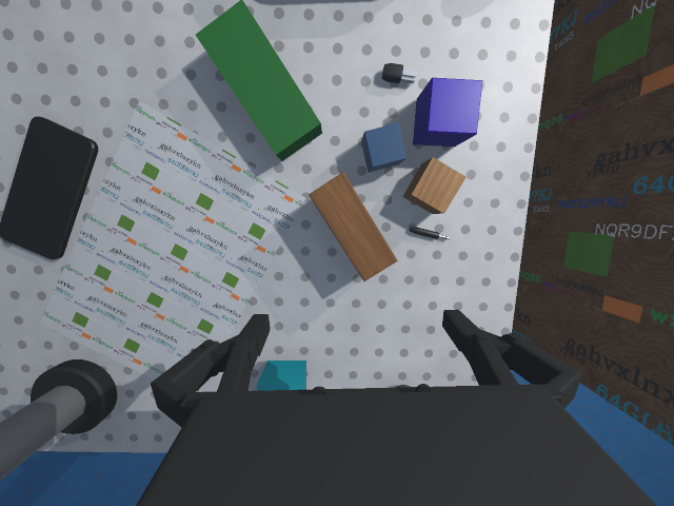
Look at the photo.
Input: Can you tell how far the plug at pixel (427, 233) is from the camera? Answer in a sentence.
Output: It's about 12.2 inches away.
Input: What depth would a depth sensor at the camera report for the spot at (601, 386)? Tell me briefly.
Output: 20.2 inches.
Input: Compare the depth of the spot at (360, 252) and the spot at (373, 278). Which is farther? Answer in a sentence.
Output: The spot at (373, 278) is the farther one.
